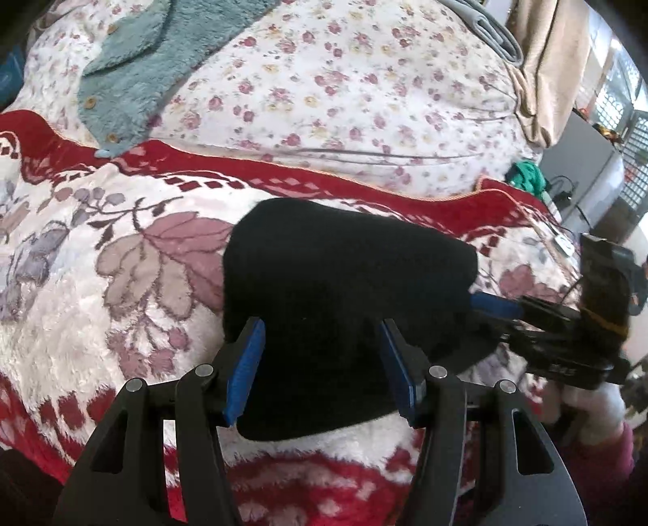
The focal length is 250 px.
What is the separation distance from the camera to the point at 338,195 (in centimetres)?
37.2

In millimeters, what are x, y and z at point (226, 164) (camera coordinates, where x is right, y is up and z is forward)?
(-148, 156, 348)

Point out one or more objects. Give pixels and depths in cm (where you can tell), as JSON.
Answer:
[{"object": "white flower-print quilt", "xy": [344, 81], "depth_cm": 38.2}, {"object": "folded black pants", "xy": [344, 291]}, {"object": "teal fleece garment", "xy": [134, 68]}]

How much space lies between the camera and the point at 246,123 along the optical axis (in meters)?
0.36

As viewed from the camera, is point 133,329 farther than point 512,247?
No

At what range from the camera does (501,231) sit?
1.371 ft

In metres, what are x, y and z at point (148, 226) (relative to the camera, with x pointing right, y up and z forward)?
(-0.169, 0.037, 0.200)

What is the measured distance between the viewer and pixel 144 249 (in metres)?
0.18

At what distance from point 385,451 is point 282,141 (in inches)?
17.56

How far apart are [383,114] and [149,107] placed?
433mm

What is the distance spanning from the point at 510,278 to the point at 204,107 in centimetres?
63.2

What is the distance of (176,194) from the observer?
0.25 meters

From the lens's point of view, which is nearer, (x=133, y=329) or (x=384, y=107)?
(x=133, y=329)

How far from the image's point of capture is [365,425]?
15.4cm

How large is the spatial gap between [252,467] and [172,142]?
469 mm

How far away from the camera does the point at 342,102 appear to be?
1.278 feet

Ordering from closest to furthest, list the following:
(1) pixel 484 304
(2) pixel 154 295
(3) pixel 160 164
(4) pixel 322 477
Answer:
(4) pixel 322 477, (2) pixel 154 295, (1) pixel 484 304, (3) pixel 160 164

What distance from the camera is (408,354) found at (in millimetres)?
87
